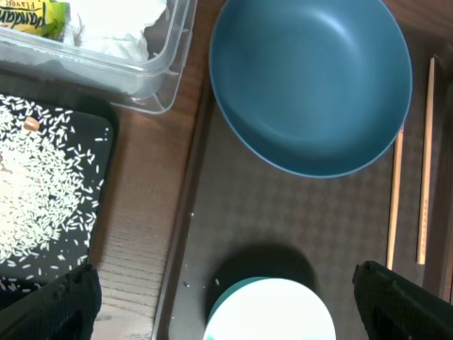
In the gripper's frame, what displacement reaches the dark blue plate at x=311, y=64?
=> 9.4 centimeters right, 2.9 centimeters up, 27.7 centimeters forward.
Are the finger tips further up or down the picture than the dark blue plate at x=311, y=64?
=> Down.
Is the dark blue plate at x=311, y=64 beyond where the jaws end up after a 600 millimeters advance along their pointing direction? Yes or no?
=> No.
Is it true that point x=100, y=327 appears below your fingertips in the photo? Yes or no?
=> Yes.
